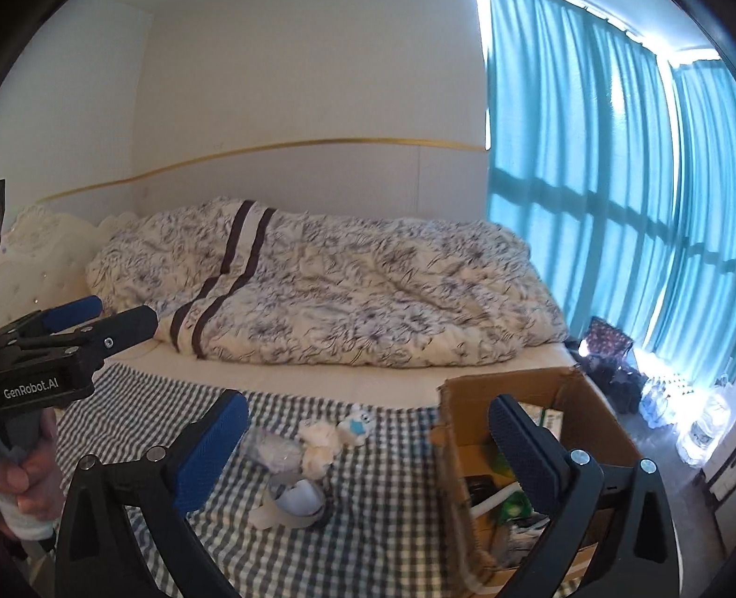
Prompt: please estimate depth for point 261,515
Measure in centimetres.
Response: 28.5 cm, roughly.

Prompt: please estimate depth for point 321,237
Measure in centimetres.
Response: 98.7 cm, roughly.

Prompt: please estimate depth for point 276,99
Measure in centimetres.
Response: 111.8 cm, roughly.

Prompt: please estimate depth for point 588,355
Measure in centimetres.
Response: 142.0 cm, roughly.

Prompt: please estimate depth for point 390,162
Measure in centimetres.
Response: 120.9 cm, roughly.

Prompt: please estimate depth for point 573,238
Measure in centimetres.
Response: 129.1 cm, roughly.

